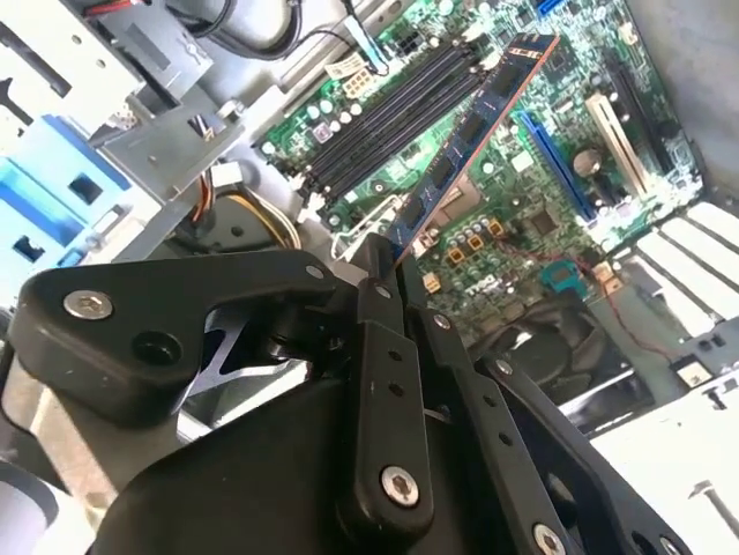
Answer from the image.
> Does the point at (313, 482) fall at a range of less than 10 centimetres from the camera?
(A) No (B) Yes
B
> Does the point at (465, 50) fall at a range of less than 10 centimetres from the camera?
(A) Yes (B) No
B
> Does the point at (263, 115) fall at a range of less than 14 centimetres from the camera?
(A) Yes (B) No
B
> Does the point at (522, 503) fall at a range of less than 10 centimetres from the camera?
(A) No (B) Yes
B
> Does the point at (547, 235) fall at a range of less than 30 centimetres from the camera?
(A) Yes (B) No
B
